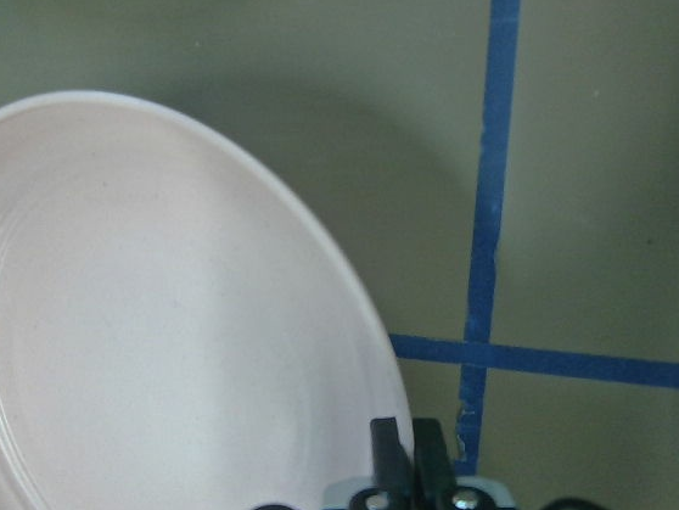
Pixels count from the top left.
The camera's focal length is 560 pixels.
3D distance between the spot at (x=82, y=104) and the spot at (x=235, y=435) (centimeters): 12.0
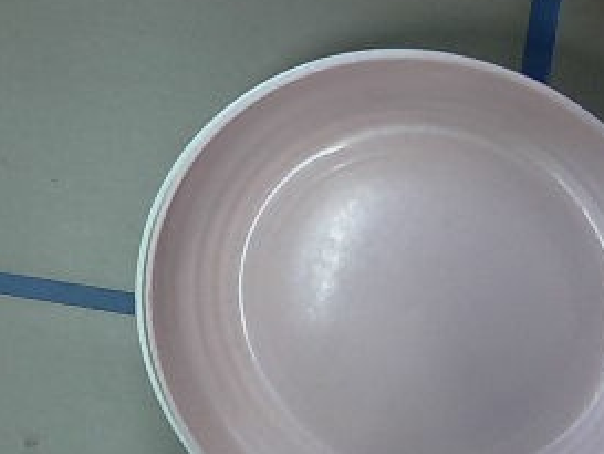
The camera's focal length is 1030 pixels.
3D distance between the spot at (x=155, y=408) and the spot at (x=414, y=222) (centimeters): 14.1
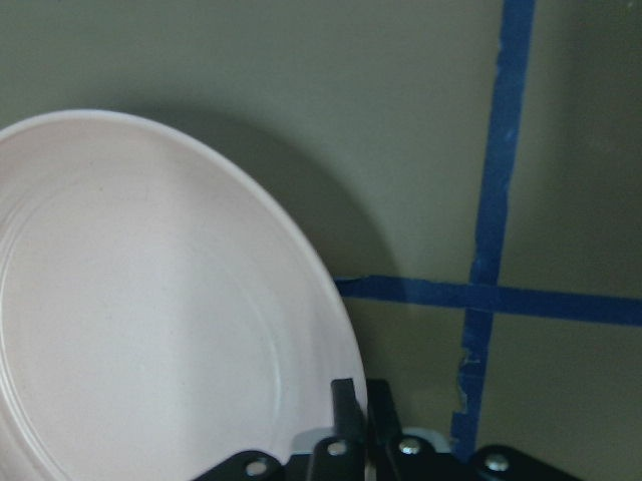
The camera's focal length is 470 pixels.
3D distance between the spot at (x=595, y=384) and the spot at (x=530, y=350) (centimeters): 2.6
